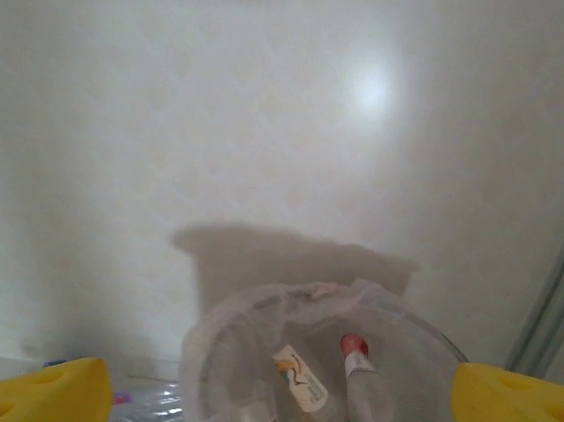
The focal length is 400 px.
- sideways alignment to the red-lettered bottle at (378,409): right: 8.3 cm
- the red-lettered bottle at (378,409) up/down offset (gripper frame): down: 21.1 cm
